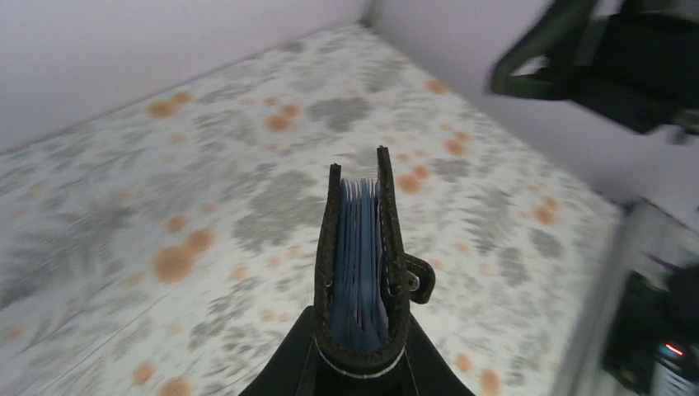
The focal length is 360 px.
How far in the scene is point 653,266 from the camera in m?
0.614

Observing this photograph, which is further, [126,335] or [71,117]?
[71,117]

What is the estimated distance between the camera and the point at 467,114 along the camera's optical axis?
0.741m

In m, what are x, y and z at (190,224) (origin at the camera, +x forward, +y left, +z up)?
(0.459, 0.207, -0.036)

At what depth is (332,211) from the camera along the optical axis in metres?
0.093

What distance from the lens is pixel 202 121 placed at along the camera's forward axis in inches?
22.05

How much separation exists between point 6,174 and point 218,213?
258mm

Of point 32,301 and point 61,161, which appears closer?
point 32,301

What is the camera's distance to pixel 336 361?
6.2 centimetres

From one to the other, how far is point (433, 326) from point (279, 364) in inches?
17.29

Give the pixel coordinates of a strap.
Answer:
(416, 280)

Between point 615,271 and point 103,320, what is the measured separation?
0.739m

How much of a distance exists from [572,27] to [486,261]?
0.417 m

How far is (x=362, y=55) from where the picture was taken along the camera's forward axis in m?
0.768

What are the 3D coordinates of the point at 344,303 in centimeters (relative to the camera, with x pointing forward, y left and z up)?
(7.2, 0.1, -2.1)

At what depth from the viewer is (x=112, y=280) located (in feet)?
1.312

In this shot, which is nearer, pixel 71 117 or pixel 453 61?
pixel 71 117

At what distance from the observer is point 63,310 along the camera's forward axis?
0.372 meters
